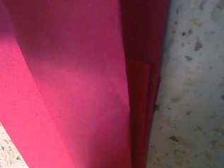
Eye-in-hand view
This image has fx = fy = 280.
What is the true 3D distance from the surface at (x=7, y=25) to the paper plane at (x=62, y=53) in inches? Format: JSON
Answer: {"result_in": 1.1}
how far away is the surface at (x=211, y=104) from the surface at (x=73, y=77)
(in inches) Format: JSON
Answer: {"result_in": 1.4}
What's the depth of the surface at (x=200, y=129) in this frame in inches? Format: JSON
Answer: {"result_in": 2.6}
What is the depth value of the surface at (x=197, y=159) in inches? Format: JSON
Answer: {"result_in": 2.7}
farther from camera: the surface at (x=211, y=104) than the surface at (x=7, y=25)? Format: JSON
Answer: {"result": false}
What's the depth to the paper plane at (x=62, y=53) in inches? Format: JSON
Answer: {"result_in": 2.8}
